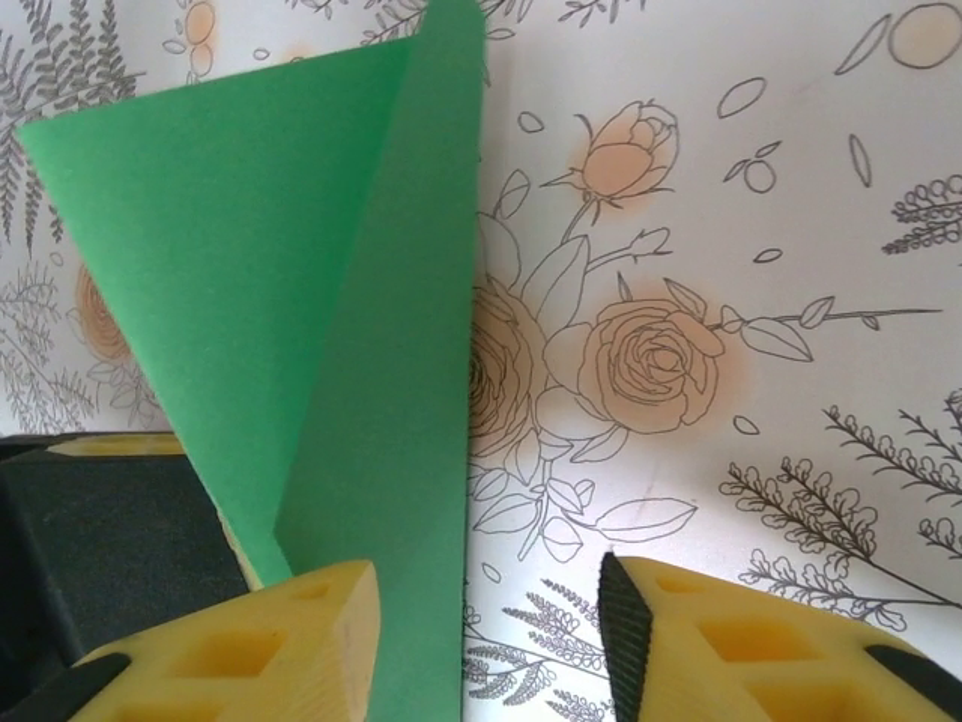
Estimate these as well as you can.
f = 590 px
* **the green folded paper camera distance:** 9.6 cm
